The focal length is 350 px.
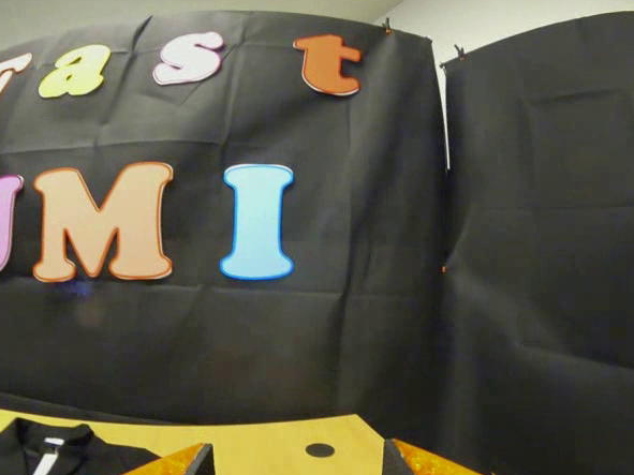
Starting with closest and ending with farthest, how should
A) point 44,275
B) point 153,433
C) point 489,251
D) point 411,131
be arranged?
point 153,433 < point 44,275 < point 489,251 < point 411,131

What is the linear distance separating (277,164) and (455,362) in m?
0.723

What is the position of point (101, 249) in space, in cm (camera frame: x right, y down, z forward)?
(-48.1, 0.4, 69.5)

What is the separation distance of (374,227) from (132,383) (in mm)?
706

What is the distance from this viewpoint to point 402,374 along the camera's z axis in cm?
80.2

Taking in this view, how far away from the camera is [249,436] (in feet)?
1.670

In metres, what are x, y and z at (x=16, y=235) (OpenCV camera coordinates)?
(-0.735, -0.065, 0.648)

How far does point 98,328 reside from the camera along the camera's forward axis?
65.6 centimetres

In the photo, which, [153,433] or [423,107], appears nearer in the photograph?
[153,433]

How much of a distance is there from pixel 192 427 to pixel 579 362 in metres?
0.787

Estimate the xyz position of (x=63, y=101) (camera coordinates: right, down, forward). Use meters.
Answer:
(-0.684, -0.503, 0.747)

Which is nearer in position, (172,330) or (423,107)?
(172,330)

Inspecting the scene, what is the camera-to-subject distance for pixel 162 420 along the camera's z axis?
63.3cm

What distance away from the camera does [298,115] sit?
90.3cm

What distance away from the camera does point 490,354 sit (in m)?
0.737

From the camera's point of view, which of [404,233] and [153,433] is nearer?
[153,433]

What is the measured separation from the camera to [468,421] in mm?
734

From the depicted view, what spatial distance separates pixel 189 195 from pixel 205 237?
0.396ft

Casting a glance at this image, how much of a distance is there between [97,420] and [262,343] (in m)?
0.459

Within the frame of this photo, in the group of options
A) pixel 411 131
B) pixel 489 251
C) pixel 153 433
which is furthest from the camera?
pixel 411 131

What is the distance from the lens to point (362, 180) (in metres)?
0.870

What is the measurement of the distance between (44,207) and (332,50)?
96.7 centimetres

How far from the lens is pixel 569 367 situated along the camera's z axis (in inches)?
21.60
